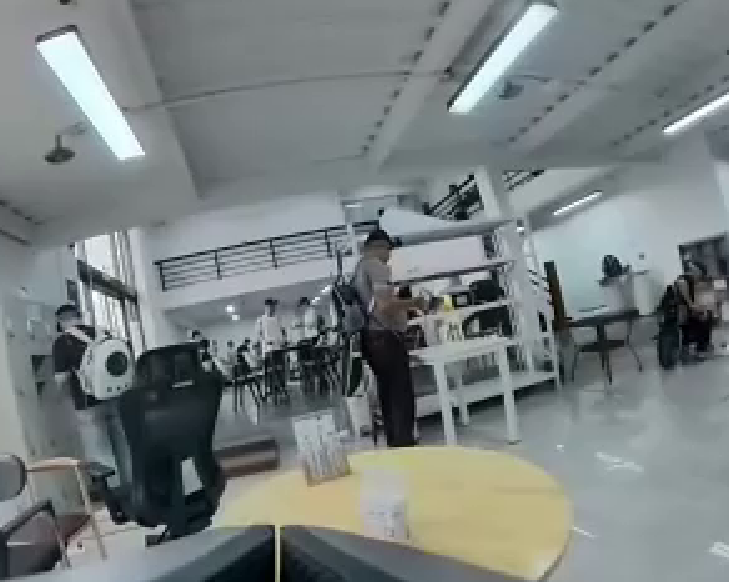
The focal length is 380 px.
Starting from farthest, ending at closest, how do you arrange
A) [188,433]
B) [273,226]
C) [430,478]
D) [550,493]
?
[273,226] → [188,433] → [430,478] → [550,493]

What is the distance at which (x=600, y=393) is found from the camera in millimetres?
3286

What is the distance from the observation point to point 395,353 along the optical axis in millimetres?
2631

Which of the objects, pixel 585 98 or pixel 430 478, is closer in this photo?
pixel 430 478

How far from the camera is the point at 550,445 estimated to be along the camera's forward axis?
2.410 m

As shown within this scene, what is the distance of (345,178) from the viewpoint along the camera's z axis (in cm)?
419.5

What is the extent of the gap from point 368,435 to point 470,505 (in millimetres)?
3190

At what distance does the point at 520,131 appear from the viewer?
14.365ft

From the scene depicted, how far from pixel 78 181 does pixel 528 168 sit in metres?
4.982

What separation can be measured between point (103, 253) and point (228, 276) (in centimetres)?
172.6

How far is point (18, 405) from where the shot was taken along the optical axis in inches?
75.99

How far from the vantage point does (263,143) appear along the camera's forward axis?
3.432 metres

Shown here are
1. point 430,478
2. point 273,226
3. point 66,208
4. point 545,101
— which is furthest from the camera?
point 273,226

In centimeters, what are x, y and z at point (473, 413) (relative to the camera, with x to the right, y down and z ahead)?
(108.1, 115.2, 356.7)

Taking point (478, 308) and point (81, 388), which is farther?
point (478, 308)

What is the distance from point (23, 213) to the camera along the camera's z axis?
293.5cm

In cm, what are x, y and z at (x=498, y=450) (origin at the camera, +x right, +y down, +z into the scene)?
(98.1, 109.4, 253.5)

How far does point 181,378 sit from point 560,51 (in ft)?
12.221

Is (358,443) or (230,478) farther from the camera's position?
(358,443)

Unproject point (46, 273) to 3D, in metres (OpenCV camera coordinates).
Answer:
(-3.632, -0.322, 3.406)

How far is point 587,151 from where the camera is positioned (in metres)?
4.823

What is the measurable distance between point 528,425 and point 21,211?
5.170m

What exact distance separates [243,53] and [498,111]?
2.654 meters
